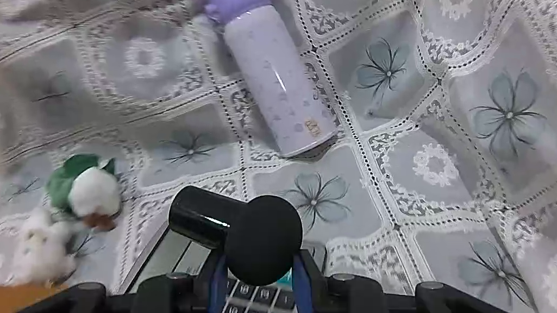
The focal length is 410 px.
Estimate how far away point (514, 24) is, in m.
0.245
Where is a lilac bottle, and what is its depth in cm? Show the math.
Pixel: (258, 41)
Opposite edges: (243, 77), (296, 50)
Span in the image = √((296 - 243)² + (77 - 50)²) = 59 px
Physical span ≈ 5.8 cm
Distance = focal length · physical span / span in the image = 410 · 5.8 / 59 = 40.3 cm
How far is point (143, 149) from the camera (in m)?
0.478
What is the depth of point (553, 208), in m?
0.231
